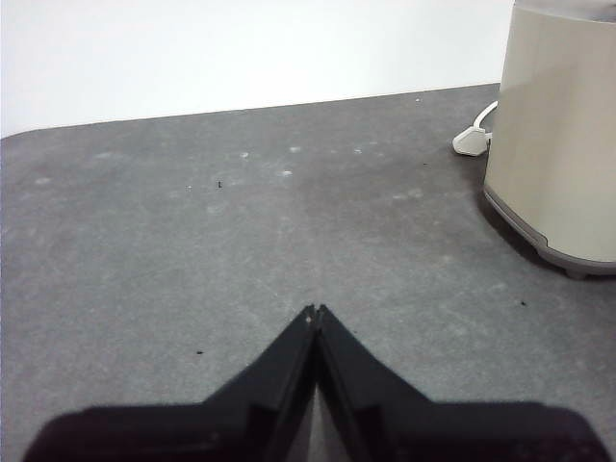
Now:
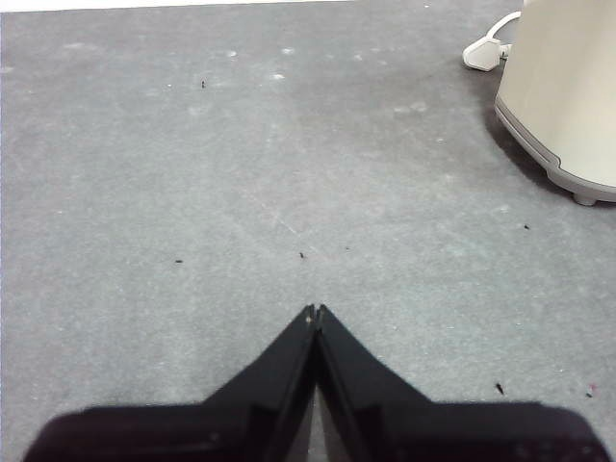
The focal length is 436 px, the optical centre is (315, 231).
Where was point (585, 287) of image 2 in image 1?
[583, 360]
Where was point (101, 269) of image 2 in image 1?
[129, 364]
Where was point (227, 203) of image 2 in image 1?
[243, 294]
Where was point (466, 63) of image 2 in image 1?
[456, 150]
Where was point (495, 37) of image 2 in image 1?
[481, 124]
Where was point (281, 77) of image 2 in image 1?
[289, 173]
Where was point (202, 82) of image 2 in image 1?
[219, 182]
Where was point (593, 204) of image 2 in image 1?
[584, 278]
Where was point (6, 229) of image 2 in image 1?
[43, 329]
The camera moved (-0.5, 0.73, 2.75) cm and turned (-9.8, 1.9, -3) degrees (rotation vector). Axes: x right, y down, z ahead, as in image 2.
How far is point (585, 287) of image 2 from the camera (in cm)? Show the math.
In image 1: (583, 360)
Lens distortion: small
Corrected for the turn = (583, 360) rotated by (9.8, -1.9, 3) degrees = (549, 293)
Parallax in x = 549 − 585 = -36 px
Pixels from centre = 549 − 315 = 234 px
Depth = (focal length × move right − pixels from centre × move ahead) / parallax = (436 × (-0.5) − 234 × 2.75) / (-36) = (-218 − 643.5) / (-36) = -861.5 / (-36) = 23.9 cm
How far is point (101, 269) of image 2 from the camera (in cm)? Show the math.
In image 1: (129, 364)
Lens distortion: small
Corrected for the turn = (129, 364) rotated by (9.8, -1.9, 3) degrees = (114, 277)
Parallax in x = 114 − 101 = 13 px
Pixels from centre = 114 − 315 = -201 px
Depth = (focal length × move right − pixels from centre × move ahead) / parallax = (436 × (-0.5) − (-201) × 2.75) / 13 = (-218 − (-552.75)) / 13 = 334.75 / 13 = 25.8 cm
